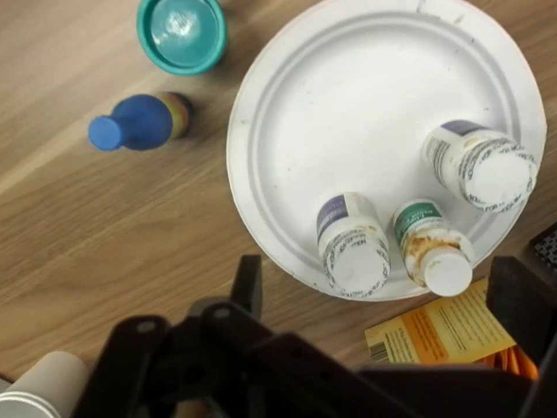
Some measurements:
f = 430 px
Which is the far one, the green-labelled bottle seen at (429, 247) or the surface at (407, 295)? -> surface at (407, 295)
